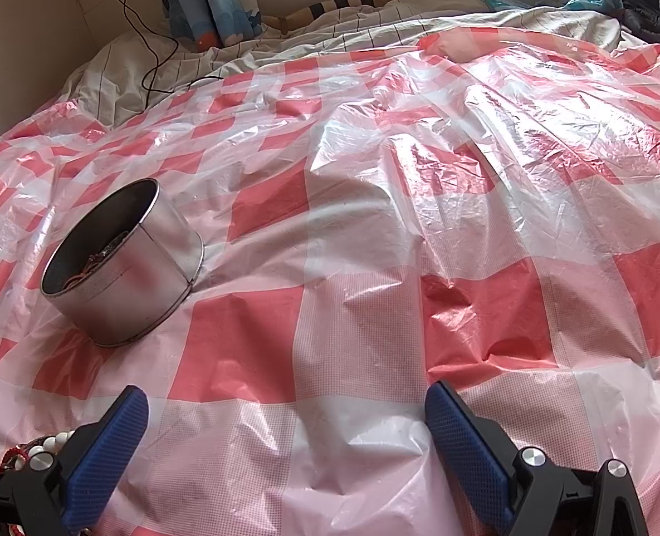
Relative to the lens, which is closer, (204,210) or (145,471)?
(145,471)

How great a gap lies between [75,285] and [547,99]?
0.40 m

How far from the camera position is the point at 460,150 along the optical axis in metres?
0.20

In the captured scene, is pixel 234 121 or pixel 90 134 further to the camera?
pixel 90 134

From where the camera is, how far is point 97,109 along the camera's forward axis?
0.56 m

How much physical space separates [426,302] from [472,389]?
0.127 feet

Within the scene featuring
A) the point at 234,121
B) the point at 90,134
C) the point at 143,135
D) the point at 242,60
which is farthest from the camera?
the point at 242,60

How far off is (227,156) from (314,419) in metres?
0.26

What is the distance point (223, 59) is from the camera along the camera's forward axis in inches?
27.21

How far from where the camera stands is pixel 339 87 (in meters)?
0.38

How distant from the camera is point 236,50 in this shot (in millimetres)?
699

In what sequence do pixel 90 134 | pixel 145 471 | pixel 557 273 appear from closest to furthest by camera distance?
pixel 145 471 < pixel 557 273 < pixel 90 134

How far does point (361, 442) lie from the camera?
0.09 meters

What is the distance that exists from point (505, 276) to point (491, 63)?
395 mm

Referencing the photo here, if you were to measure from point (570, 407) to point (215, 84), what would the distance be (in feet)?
2.11

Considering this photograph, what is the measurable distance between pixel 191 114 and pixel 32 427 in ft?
1.49

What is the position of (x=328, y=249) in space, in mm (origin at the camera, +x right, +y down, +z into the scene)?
(-1, -8, 153)

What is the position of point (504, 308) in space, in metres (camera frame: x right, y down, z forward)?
(0.070, 0.015, 0.123)

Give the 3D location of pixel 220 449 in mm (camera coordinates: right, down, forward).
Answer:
(-35, 60, 98)

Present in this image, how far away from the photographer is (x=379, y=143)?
0.701 ft

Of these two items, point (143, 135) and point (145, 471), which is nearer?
point (145, 471)

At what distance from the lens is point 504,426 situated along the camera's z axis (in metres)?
0.09

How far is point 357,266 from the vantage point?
138 millimetres
